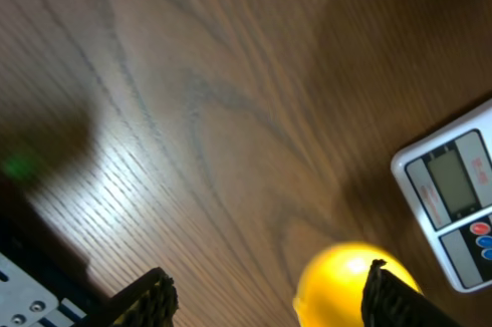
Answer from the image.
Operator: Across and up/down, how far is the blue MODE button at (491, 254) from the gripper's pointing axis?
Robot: right by 18.1 centimeters, then down by 10.3 centimeters
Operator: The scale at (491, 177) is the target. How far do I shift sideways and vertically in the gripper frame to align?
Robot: right by 16.1 centimeters, then down by 3.3 centimeters
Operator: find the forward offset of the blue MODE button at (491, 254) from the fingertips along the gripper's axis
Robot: roughly 13.7 centimeters
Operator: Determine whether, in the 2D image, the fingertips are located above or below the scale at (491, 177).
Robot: below
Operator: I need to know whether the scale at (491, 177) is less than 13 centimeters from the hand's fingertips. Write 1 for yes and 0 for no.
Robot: 0
